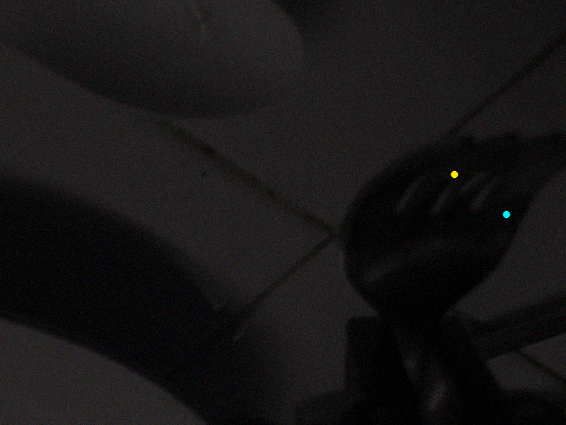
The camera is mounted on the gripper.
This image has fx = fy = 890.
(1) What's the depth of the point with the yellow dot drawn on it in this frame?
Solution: 13.8 cm
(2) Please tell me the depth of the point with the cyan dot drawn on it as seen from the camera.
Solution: 14.2 cm
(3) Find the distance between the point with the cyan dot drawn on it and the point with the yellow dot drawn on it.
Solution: 1.2 cm
